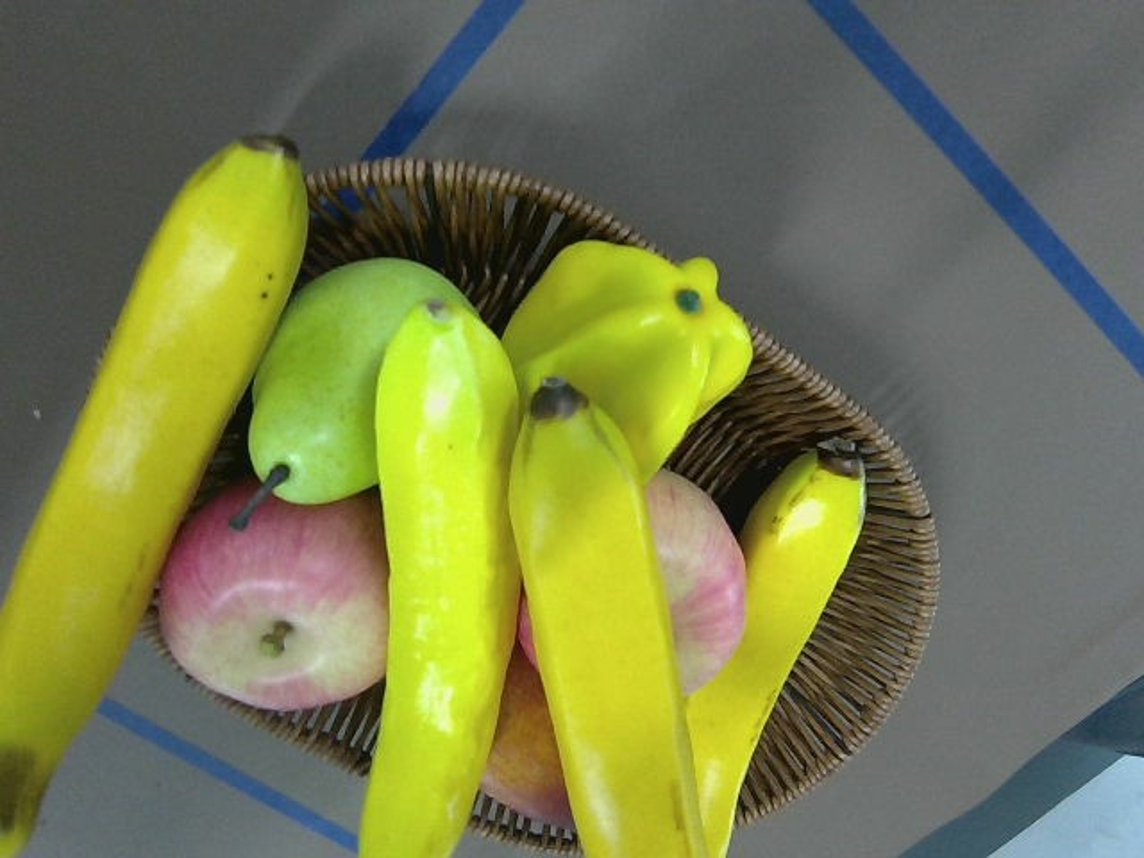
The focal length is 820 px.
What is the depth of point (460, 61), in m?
0.264
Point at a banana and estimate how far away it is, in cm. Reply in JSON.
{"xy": [217, 276], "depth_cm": 20.6}
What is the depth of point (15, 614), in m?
0.222
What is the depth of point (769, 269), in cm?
29.5
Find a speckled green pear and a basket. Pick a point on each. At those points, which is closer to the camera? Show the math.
Speckled green pear: pixel (311, 442), depth ≈ 21.4 cm
Basket: pixel (490, 227), depth ≈ 25.7 cm
Compare the depths: 21.4 < 25.7
Closer to the camera: speckled green pear
